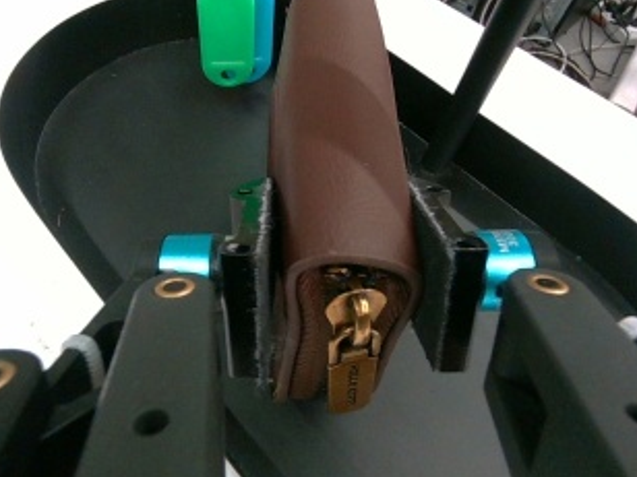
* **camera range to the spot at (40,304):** 15.1 cm
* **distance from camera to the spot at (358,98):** 11.0 cm
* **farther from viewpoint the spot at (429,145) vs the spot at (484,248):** The spot at (429,145)
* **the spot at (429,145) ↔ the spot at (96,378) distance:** 16.5 cm
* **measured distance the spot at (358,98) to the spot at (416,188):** 2.6 cm
